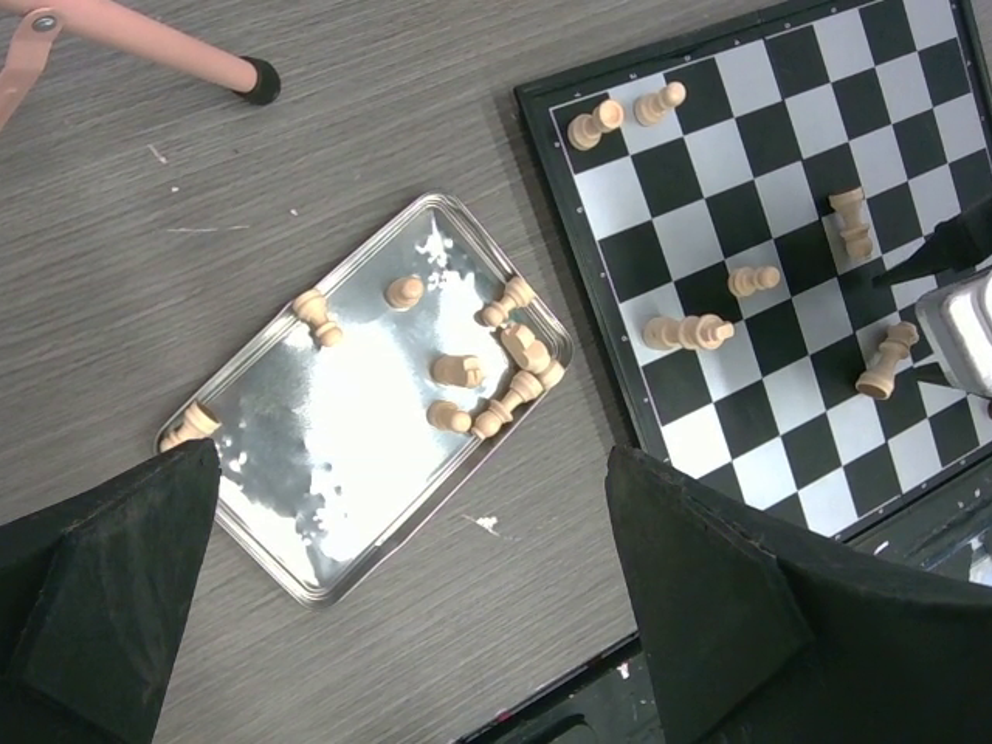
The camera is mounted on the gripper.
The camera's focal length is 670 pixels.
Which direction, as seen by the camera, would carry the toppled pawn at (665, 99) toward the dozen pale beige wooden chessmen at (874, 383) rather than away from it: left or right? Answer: right
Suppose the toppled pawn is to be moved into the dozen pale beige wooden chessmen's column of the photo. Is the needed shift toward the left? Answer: no
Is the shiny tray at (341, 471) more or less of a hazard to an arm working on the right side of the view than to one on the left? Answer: less
